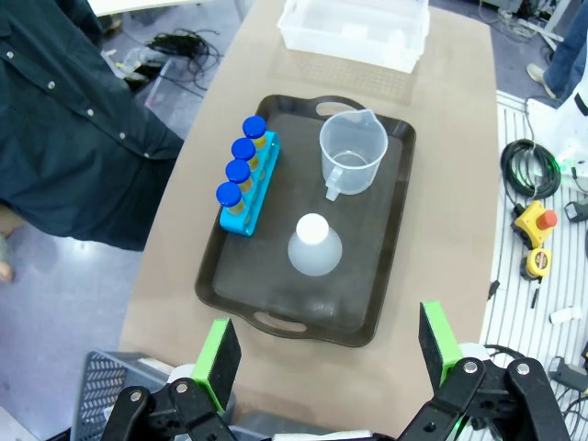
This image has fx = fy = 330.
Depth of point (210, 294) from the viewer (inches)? 20.4 in
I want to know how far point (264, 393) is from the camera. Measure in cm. 48.3 cm
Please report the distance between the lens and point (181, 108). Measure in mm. 1711 mm
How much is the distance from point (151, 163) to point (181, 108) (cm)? 119.0 cm
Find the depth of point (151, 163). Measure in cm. 68.5 cm
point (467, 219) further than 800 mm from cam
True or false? false
